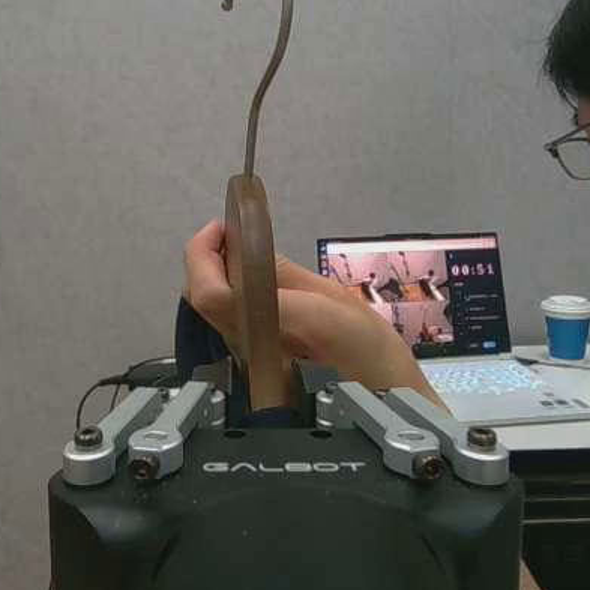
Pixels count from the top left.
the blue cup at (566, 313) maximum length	11.7 cm
